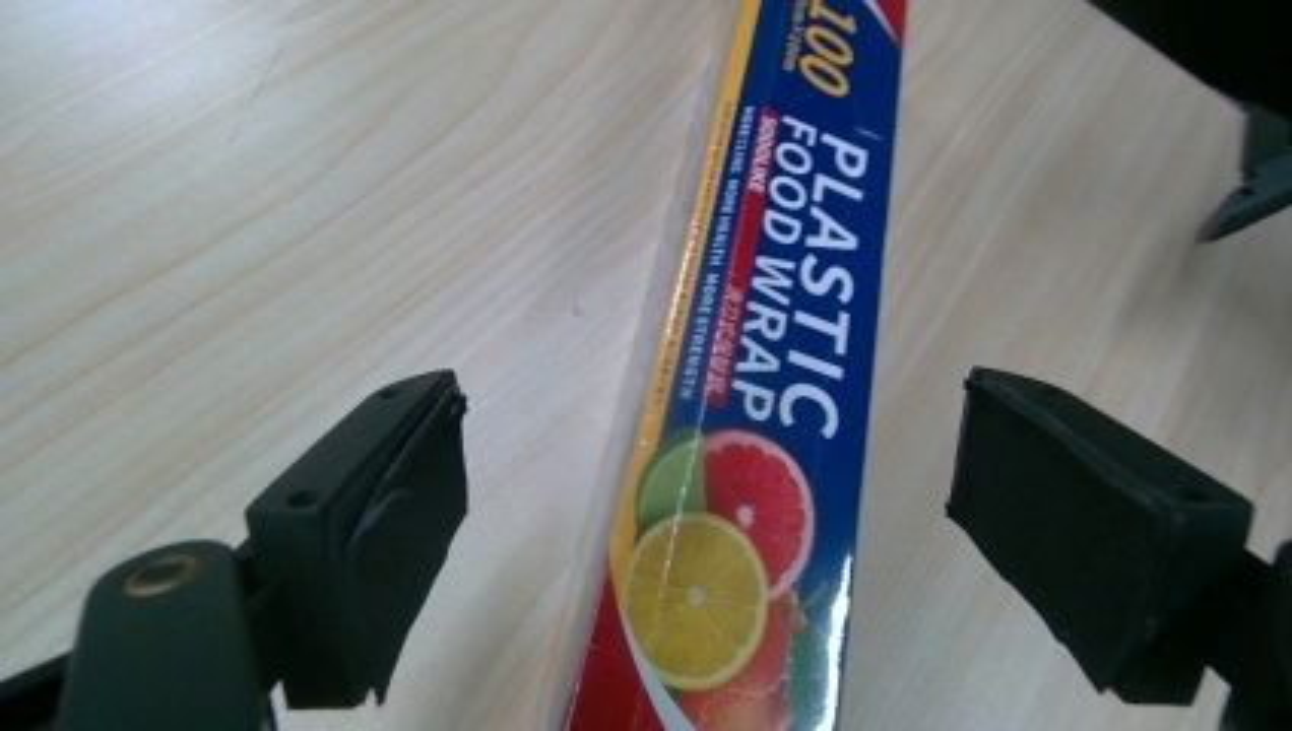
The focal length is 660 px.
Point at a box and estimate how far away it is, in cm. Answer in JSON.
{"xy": [720, 616], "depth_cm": 12.3}
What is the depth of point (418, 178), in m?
0.204
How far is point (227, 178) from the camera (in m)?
0.192
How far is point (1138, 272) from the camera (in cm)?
24.7
